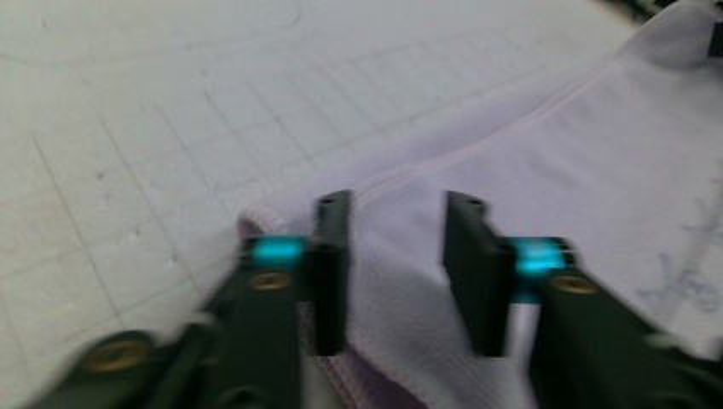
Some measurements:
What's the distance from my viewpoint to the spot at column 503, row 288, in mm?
75 mm
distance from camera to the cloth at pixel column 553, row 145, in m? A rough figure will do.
0.20 m
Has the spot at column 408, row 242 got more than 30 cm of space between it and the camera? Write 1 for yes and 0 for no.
0
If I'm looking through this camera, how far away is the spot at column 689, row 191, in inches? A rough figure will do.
8 in
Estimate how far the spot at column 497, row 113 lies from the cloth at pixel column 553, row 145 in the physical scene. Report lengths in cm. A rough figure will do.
3 cm
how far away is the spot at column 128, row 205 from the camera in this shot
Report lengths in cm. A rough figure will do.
12 cm
